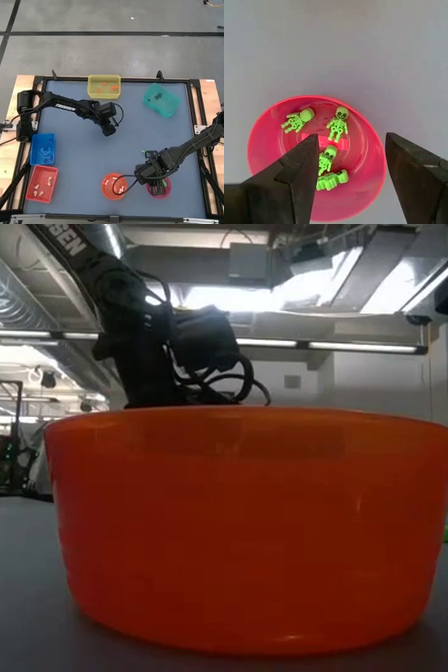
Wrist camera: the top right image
I need to center on the pink bowl at pixel (267, 133). Shift left or right?
Answer:
In this image, the pink bowl at pixel (267, 133) sits on the gripper's left.
In the direction the gripper is pointing, how far off is the pink bowl at pixel (267, 133)?
Answer:
The fingertips would draw even with the pink bowl at pixel (267, 133) after a forward move of 7.5 centimetres.
